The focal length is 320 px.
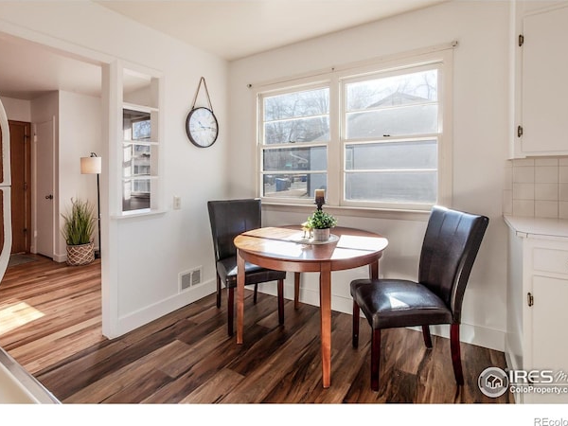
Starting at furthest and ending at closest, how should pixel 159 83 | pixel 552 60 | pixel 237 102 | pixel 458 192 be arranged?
pixel 237 102 > pixel 159 83 > pixel 458 192 > pixel 552 60

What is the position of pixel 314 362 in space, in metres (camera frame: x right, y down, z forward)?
(0.20, 0.95, 2.05)

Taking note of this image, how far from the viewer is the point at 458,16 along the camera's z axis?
2.21 meters

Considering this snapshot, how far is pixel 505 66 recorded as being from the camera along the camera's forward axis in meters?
2.06

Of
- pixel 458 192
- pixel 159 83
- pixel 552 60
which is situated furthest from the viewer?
pixel 159 83

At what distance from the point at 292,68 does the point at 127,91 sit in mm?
2548

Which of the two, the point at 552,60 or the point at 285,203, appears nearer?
the point at 552,60

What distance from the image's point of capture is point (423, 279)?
6.94ft

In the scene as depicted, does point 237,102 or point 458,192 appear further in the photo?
point 237,102

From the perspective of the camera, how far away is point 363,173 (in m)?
2.72

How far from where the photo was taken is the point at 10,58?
328 cm

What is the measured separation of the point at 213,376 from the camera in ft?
6.34

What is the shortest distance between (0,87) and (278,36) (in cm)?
392

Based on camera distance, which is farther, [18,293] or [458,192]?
[18,293]

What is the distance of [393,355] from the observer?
2122mm

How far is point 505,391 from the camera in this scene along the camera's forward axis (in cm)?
176

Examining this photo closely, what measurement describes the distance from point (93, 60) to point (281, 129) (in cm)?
160

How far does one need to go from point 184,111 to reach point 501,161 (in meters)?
2.55

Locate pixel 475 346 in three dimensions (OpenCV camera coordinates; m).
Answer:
(1.34, 0.93, 2.22)

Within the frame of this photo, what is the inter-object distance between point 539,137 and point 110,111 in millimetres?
2762

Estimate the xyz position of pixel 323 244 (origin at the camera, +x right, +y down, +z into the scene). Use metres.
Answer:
(0.26, 0.21, 2.13)

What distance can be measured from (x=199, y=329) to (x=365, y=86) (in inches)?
93.8

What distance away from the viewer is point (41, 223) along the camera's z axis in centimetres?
496
